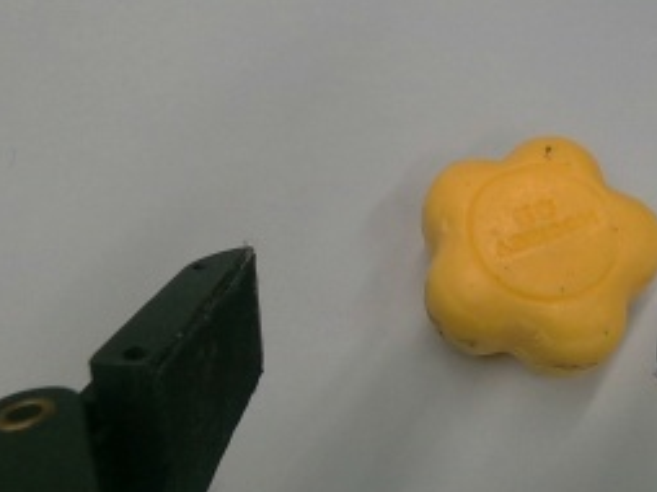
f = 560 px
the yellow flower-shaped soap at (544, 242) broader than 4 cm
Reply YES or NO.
YES
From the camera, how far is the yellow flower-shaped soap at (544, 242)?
Approx. 139 mm
